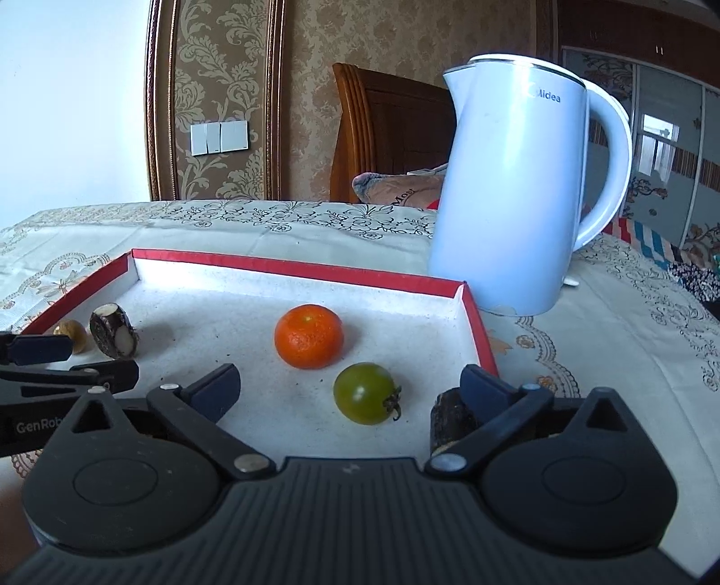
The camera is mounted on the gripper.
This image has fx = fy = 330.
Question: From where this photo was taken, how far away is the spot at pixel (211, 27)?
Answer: I'd say 0.667 m.

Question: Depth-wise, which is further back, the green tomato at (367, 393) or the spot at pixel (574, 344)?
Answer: The spot at pixel (574, 344) is more distant.

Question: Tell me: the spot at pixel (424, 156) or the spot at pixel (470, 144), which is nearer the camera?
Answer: The spot at pixel (470, 144), I think.

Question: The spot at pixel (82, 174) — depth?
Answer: About 0.680 m from the camera.

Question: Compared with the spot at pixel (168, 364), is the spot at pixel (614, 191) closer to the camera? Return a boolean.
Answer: false

